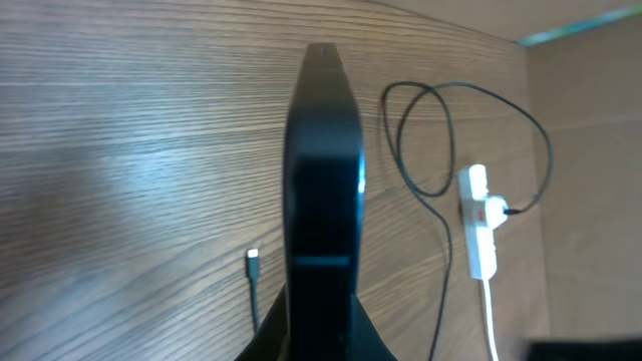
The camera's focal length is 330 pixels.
Please report the distance between the lens and point column 480, row 133.
(A) 106.0 cm
(B) 64.1 cm
(C) 38.8 cm
B
How far away from the viewer does point column 105, row 47 sit?
(A) 24.6 cm
(B) 46.4 cm
A
If you stretched a string from point column 64, row 140 straight to point column 480, row 133, how long would it be?
(A) 33.5 cm
(B) 64.8 cm
B
How much distance lies between point column 33, row 66 and point column 358, row 325, point to point?
(A) 38.6 cm
(B) 27.5 cm
B
hey which is further back, point column 64, row 140 or point column 358, row 325
(A) point column 358, row 325
(B) point column 64, row 140
B
Estimate the true distance between point column 537, row 34 and point column 567, row 286.
(A) 33.7 cm
(B) 63.1 cm
(C) 9.6 cm
(D) 18.0 cm
B
Depth reading at point column 567, row 286?
(A) 18.5 cm
(B) 30.5 cm
(C) 50.4 cm
(D) 83.3 cm
D
